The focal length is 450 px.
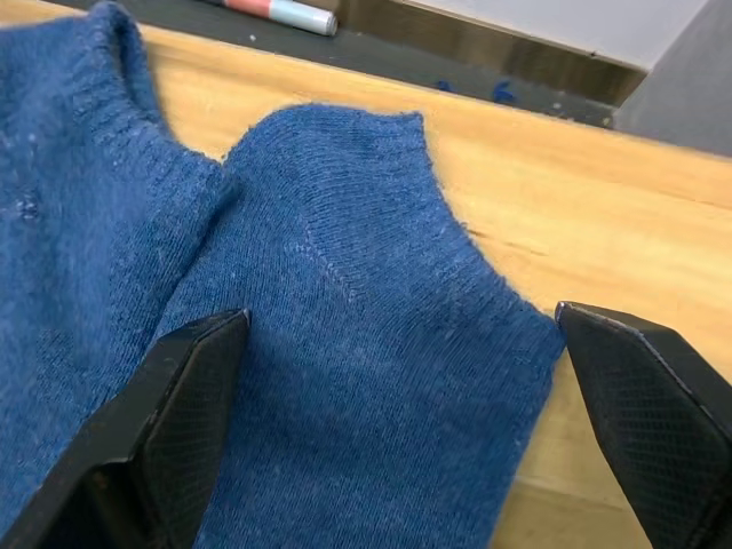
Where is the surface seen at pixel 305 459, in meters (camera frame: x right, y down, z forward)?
(-0.013, 0.040, 0.095)

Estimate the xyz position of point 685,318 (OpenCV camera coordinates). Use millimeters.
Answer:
(84, 12, 116)

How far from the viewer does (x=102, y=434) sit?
6.0 cm

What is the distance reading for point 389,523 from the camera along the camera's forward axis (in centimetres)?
9.4

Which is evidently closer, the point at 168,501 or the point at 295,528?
the point at 168,501

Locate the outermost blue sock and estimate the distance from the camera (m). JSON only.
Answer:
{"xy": [342, 376], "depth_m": 0.100}

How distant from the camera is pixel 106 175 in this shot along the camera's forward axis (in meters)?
0.11

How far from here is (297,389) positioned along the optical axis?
0.325 feet

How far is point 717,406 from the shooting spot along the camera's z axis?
0.198 feet

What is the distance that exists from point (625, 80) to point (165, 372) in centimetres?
104.0

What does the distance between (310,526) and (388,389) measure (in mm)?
33

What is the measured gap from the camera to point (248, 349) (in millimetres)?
99

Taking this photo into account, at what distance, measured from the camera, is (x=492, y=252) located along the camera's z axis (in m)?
0.12

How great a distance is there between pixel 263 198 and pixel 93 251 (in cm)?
4.1

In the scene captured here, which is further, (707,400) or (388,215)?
(388,215)

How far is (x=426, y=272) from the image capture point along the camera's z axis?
0.10 metres

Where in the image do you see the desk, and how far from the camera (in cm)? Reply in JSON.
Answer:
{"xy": [595, 217], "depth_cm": 12.5}

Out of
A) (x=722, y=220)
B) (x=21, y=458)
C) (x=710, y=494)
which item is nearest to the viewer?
(x=710, y=494)

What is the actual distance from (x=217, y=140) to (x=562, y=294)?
0.10 m
